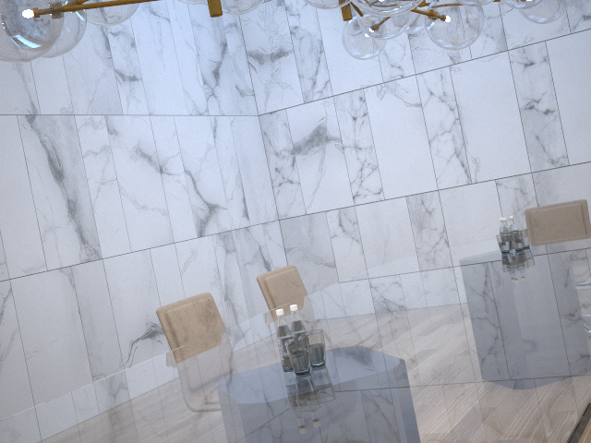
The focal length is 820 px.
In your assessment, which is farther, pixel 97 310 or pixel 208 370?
pixel 97 310

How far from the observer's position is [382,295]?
4.27m

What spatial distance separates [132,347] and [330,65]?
3868 millimetres

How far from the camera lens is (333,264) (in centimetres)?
935

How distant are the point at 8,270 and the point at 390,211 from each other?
4239mm

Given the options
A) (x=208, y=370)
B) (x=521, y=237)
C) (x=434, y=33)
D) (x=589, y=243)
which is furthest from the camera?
(x=521, y=237)

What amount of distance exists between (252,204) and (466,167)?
2408 mm

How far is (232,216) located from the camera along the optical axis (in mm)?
8818

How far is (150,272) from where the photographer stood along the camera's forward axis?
297 inches

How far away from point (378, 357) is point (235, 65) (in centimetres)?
706

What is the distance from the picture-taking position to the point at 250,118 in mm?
9458

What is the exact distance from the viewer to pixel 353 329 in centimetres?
339

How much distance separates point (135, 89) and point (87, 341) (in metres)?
2.46

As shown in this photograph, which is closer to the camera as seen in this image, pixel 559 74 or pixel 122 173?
pixel 122 173

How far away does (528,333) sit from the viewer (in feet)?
8.66

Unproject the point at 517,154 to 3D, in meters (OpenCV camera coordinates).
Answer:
(2.24, -0.68, 8.20)

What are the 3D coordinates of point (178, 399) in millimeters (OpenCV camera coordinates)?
(-383, 584, 2715)

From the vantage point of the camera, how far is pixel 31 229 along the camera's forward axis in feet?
21.1

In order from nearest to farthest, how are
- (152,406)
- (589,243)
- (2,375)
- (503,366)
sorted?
(503,366) < (152,406) < (589,243) < (2,375)

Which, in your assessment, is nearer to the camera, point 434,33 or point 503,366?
point 503,366

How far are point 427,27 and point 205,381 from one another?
6.63ft

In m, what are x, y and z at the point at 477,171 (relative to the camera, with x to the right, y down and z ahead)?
(1.89, -0.52, 8.42)

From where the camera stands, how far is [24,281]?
20.6ft
